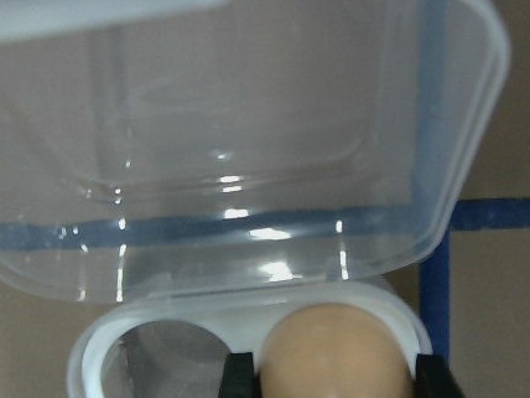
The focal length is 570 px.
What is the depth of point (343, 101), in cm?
17.6
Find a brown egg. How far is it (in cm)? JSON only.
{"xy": [337, 394], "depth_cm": 13.5}
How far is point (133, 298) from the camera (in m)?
0.17
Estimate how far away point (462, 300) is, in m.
0.19
